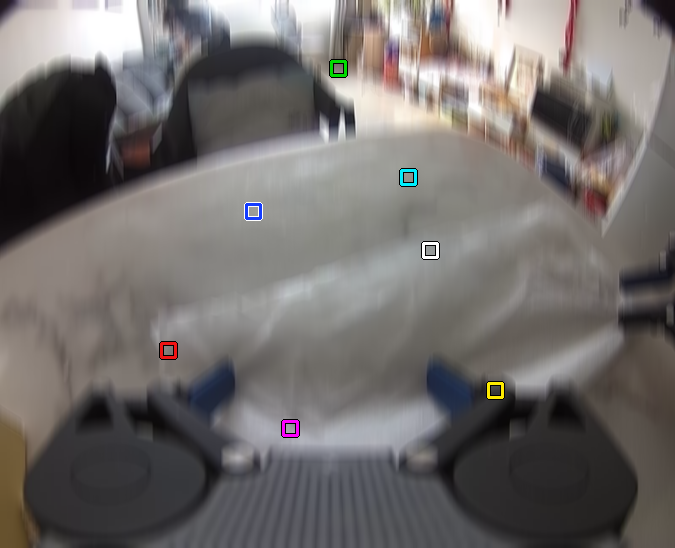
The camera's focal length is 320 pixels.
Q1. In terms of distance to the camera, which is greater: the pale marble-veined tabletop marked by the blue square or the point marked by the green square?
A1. the point marked by the green square

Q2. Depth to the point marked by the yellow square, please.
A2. 9.1 cm

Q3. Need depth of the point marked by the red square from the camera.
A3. 15.3 cm

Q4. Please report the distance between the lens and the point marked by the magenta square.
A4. 13.7 cm

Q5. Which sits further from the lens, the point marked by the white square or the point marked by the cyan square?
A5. the point marked by the cyan square

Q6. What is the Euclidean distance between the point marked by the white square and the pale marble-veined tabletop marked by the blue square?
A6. 14.5 cm

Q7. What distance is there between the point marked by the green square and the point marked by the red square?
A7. 475.5 cm

